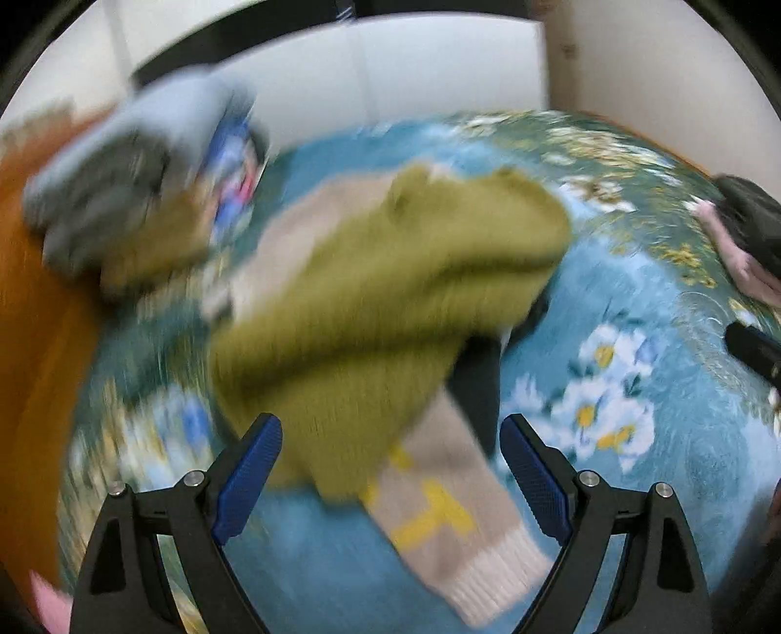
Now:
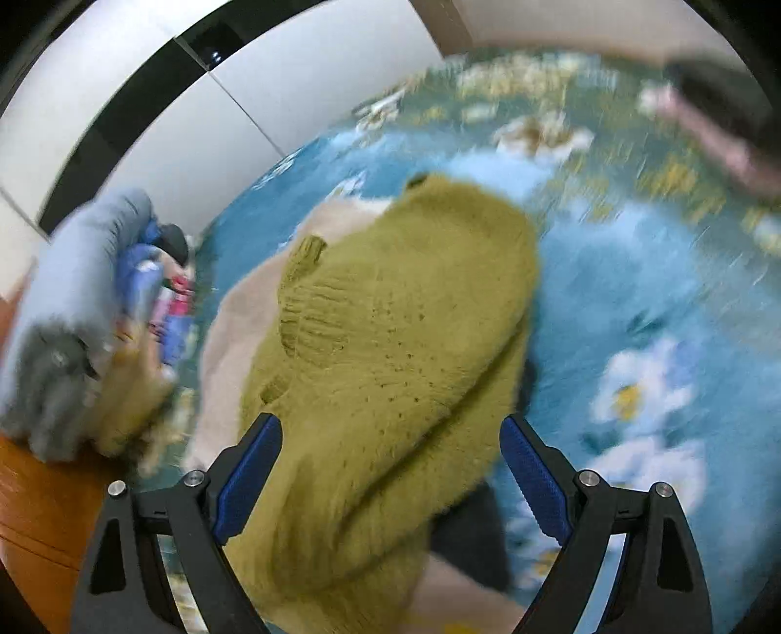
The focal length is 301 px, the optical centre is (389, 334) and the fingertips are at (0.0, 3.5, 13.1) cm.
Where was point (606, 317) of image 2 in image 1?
[600, 302]
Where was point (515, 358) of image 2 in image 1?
[535, 284]
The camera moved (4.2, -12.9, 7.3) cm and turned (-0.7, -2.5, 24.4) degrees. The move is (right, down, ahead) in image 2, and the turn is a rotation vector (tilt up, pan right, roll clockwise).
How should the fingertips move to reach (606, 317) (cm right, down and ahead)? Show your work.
In image 1: (600, 302)
Lens distortion: too large to triangulate
Estimated depth ≈ 20.4 cm
Right of the camera ≈ 18.1 cm
Down from the camera ≈ -1.5 cm
Offset = (right, down, depth) - fingertips = (18.1, -1.5, 20.4) - (0.0, 3.5, 13.1) = (18.1, -5.0, 7.3) cm
Would closing now pinch that exact spot? no
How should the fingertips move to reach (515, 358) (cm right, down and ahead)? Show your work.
In image 1: (535, 284)
Lens distortion: too large to triangulate
Estimated depth ≈ 17.6 cm
Right of the camera ≈ 7.9 cm
Down from the camera ≈ 1.5 cm
Offset = (right, down, depth) - fingertips = (7.9, 1.5, 17.6) - (0.0, 3.5, 13.1) = (7.9, -2.0, 4.5) cm
Would closing now pinch that exact spot? no
